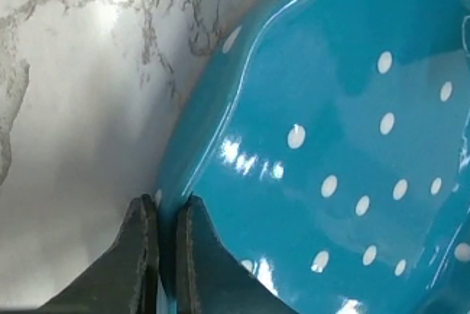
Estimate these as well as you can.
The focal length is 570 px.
- How far sideways must you move the gripper to be aligned with the blue plate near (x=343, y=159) in m?
- 0.060 meters right
- Tell me how much farther the gripper must advance to line up with the blue plate. Use m.
- 0.039 meters
